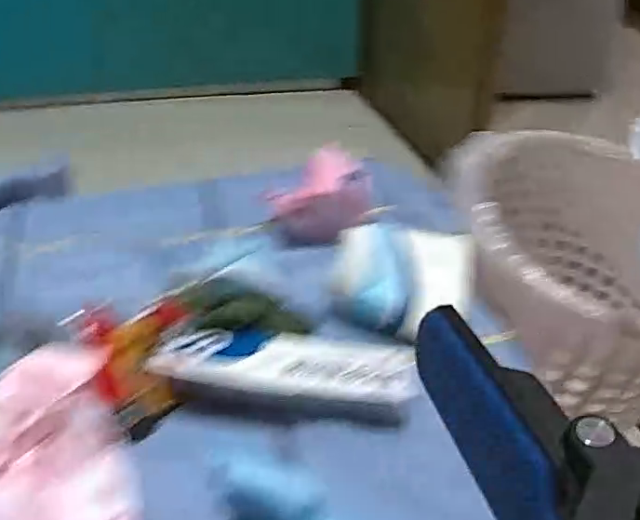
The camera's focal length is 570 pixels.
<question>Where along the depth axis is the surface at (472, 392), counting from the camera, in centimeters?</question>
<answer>~9.9 cm</answer>
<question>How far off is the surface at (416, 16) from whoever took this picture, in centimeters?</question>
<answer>~140.4 cm</answer>
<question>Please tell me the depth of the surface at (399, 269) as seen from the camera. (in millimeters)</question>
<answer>~352 mm</answer>
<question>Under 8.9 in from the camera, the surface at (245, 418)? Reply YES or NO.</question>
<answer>NO</answer>
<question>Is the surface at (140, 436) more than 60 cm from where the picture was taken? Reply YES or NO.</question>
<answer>NO</answer>
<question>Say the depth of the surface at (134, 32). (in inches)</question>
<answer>~59.1 in</answer>
